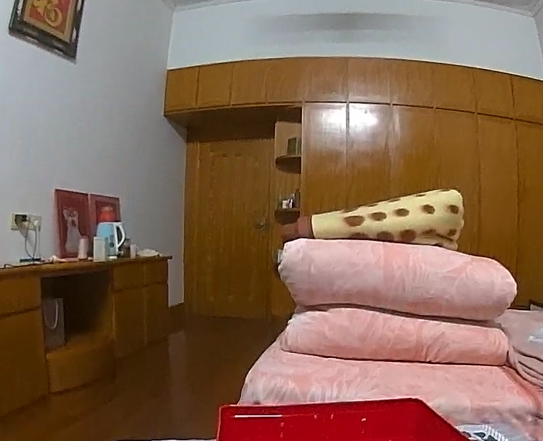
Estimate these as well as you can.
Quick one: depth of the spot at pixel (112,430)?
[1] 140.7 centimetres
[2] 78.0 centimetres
1
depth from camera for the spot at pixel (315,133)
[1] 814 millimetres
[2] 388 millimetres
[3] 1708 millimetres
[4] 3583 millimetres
4
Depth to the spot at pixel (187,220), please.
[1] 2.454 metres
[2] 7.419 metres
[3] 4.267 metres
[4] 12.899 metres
3
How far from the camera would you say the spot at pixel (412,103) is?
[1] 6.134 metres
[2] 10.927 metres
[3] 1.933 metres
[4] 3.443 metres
4
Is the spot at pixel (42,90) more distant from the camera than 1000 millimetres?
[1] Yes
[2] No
1
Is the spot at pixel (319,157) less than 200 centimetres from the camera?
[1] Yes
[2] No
2
